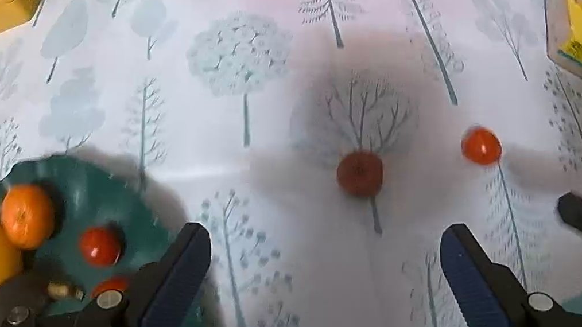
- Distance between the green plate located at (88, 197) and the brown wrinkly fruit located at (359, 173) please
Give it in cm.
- 19.3 centimeters or so.
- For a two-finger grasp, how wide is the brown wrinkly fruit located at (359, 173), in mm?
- Best guess: 29 millimeters.
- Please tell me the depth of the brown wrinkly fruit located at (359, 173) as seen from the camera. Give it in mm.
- The depth is 222 millimeters.
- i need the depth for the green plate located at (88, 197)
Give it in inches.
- Roughly 8.3 inches from the viewpoint.
